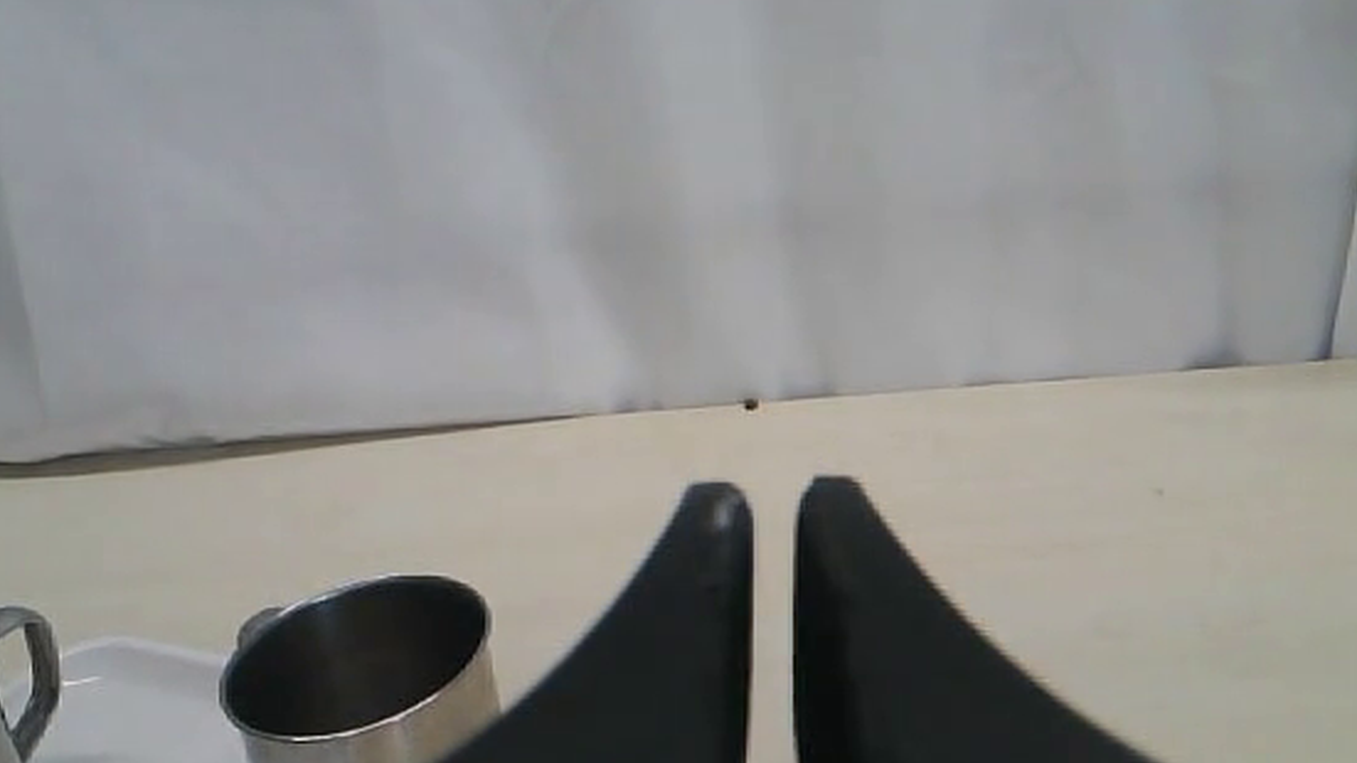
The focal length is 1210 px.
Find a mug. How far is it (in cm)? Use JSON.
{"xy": [353, 685], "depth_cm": 43.0}
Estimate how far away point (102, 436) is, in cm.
71.0
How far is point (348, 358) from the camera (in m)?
0.708
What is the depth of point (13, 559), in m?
0.627
